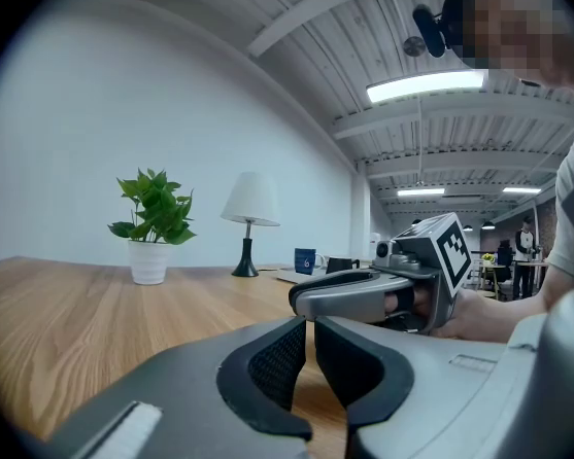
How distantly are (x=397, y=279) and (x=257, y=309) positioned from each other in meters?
0.24

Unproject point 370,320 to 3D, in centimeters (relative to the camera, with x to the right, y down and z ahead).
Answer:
(6.7, 7.5, 10.5)

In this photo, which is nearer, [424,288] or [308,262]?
[424,288]

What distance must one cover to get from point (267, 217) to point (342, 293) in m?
0.41

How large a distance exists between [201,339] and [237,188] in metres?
0.45

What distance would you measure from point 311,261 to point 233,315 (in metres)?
0.32

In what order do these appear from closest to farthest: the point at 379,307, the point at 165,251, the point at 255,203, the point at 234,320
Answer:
the point at 379,307
the point at 234,320
the point at 165,251
the point at 255,203

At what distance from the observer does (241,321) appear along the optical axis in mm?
212

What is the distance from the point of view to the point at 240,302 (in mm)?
290

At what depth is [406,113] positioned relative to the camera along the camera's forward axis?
158.9cm

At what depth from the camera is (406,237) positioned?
5.56 inches

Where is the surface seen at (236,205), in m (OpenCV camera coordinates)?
(-0.163, -0.078, 0.492)

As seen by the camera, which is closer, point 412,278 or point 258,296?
point 412,278

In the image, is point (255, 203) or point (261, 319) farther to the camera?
point (255, 203)

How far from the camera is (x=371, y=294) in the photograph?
0.345 feet

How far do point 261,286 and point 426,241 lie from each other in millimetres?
391

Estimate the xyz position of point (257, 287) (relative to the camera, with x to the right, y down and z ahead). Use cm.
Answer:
(-8.1, 15.5, 40.0)

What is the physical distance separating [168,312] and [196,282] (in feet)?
0.63

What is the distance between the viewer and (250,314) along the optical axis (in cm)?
23.9

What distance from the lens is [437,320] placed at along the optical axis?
0.09 metres

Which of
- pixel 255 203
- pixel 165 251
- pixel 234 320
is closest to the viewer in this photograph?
pixel 234 320

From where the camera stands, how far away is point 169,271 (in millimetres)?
444

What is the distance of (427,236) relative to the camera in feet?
0.35
